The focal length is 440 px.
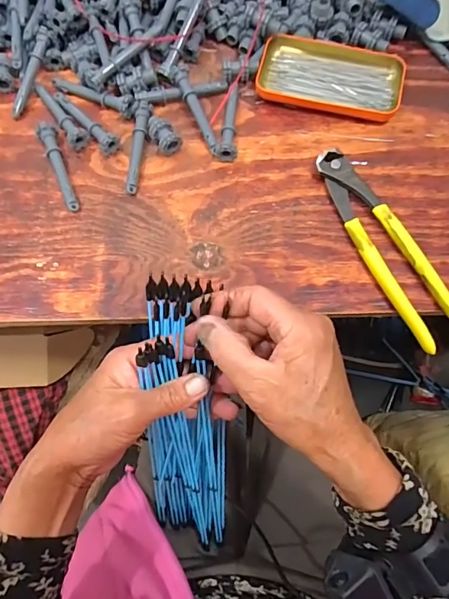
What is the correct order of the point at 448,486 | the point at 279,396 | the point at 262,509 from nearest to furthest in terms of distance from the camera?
the point at 279,396, the point at 262,509, the point at 448,486

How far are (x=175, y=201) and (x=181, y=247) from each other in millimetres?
50

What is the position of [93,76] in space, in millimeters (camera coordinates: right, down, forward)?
(-132, -225, 448)

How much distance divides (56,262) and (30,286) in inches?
1.25

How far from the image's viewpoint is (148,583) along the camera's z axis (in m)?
0.398

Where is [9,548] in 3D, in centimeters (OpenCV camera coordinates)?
(-14.4, 16.7, 29.8)

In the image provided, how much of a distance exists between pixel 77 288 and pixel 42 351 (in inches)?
9.66

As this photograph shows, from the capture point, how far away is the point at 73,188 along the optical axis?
434mm

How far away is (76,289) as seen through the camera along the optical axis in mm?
403

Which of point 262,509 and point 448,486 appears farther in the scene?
point 448,486

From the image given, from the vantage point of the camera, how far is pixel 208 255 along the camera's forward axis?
0.412 metres

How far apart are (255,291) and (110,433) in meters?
0.136

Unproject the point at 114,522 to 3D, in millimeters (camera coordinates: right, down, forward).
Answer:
(-126, 256, 512)

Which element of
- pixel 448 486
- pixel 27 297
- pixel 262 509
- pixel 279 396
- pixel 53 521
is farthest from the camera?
pixel 448 486

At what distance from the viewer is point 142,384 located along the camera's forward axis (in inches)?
12.86

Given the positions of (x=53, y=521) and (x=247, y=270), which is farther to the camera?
(x=247, y=270)

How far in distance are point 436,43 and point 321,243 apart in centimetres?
27.3

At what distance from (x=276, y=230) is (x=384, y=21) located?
277 millimetres

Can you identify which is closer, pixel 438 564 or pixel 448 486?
pixel 438 564

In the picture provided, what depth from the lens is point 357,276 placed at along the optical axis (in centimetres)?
40.3

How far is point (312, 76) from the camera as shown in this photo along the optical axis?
0.477 metres

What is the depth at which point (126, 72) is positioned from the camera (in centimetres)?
46.0

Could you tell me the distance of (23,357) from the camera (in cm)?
60.2
